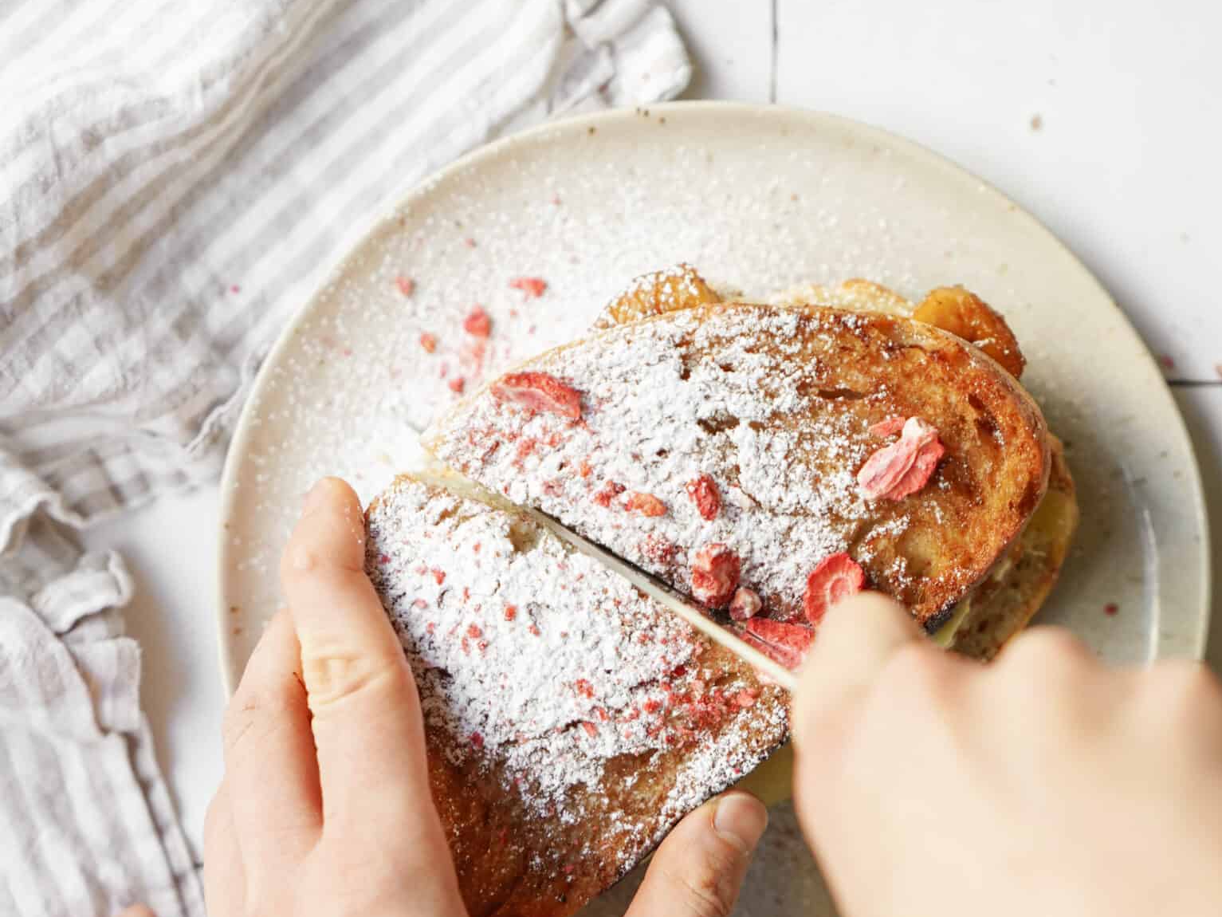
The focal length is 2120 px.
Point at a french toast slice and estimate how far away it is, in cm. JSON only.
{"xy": [761, 450], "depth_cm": 42.0}
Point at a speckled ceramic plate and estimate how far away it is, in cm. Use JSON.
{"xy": [743, 242], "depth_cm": 46.4}
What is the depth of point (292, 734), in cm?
42.0
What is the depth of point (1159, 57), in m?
0.481
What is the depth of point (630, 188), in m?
0.465
